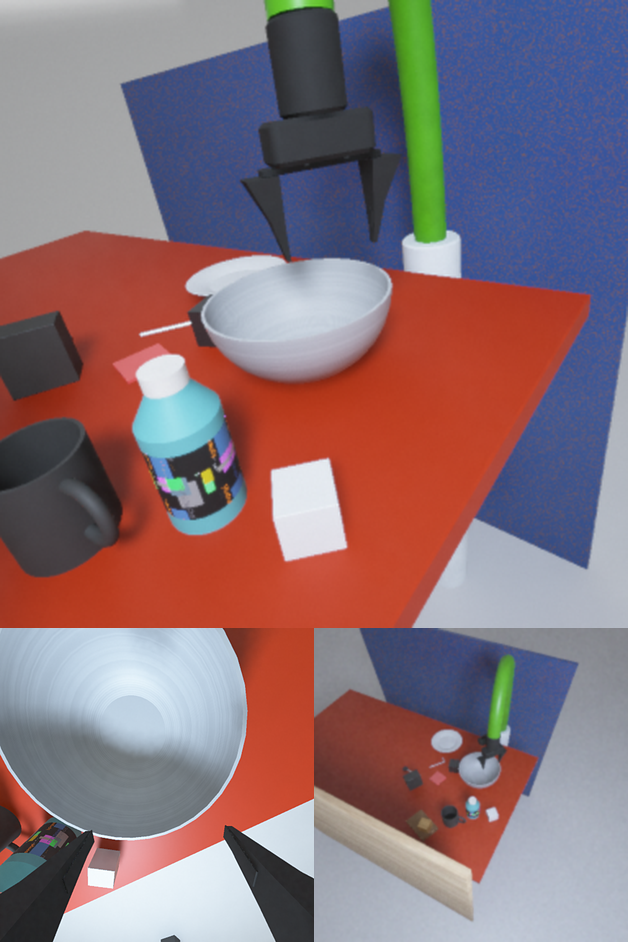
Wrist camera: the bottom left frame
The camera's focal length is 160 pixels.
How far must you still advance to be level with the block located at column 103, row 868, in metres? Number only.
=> 0.102
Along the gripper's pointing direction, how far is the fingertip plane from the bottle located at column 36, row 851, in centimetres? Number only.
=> 7.0
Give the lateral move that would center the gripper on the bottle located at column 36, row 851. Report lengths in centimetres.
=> left: 14.0
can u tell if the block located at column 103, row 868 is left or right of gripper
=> left
